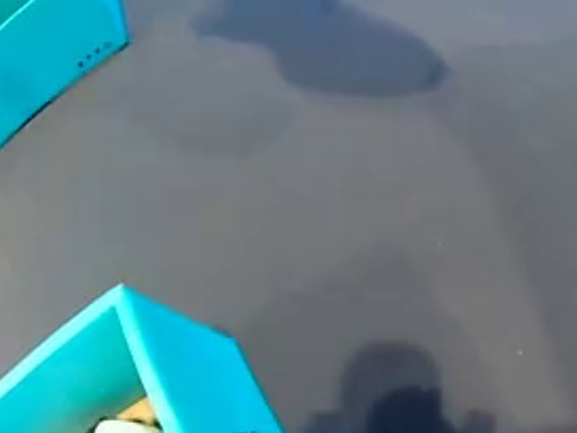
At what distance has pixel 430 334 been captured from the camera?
29.4 cm

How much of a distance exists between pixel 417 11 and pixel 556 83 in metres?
0.167

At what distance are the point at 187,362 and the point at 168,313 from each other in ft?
0.105

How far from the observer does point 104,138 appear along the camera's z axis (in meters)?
0.464

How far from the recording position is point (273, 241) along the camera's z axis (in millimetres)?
355

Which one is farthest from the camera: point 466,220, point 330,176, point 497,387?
point 330,176

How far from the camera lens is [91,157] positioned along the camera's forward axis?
457mm

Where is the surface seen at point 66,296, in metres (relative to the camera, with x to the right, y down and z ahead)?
(-0.221, 0.066, 0.393)

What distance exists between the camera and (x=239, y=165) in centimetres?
39.5

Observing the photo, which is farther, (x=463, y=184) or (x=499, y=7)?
(x=499, y=7)

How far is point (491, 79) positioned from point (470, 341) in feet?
0.804

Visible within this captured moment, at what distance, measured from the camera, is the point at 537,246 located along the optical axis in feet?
0.980

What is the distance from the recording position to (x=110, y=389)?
28.0 cm

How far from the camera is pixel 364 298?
0.317m

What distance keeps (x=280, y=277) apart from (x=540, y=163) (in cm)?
23.2

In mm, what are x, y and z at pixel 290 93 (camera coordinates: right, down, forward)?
(-3, -116, 417)

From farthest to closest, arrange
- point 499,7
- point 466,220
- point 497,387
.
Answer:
1. point 499,7
2. point 466,220
3. point 497,387

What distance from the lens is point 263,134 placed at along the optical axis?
0.404 metres

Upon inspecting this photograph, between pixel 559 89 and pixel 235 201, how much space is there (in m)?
0.312

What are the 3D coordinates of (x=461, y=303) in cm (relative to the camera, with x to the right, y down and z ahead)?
(12.3, 6.2, 29.7)

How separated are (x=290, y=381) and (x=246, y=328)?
0.174 ft

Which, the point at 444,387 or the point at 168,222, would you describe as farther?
the point at 168,222
